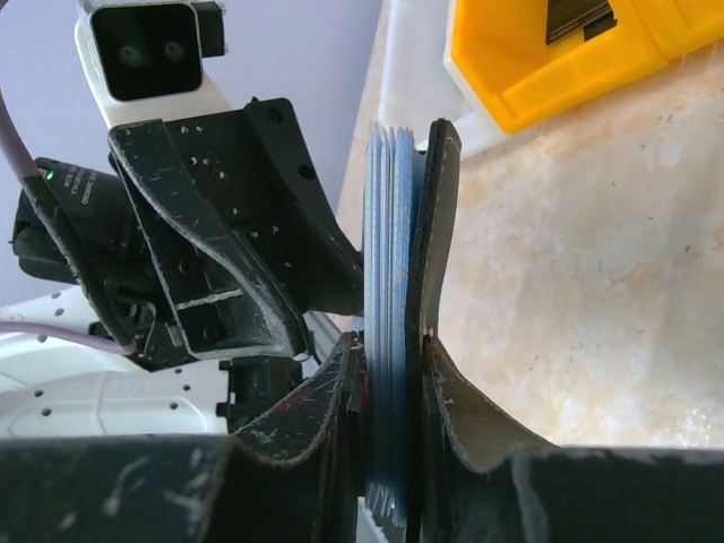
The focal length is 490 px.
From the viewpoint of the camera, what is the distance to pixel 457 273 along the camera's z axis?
419 millimetres

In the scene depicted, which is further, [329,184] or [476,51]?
[329,184]

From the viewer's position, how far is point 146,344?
0.339 m

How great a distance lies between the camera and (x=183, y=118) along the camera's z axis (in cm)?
23.4

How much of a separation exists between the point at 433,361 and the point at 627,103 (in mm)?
244

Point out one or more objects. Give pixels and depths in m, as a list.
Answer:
- black folding card holder (433, 226): 0.113 m

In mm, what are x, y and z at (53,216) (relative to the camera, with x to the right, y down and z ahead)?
(-134, -24, 225)

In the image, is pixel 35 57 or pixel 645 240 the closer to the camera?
pixel 645 240

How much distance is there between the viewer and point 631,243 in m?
0.258

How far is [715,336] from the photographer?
0.686 feet

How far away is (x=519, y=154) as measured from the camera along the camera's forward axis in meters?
0.362

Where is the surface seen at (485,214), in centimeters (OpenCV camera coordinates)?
(10.2, -4.7, 39.3)

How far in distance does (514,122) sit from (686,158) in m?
0.113

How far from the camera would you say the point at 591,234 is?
0.941 feet

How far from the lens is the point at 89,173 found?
28.2 cm

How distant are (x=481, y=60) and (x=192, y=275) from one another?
0.750 ft

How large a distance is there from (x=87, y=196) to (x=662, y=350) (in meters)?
0.310

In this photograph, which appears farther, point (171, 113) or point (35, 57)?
point (35, 57)
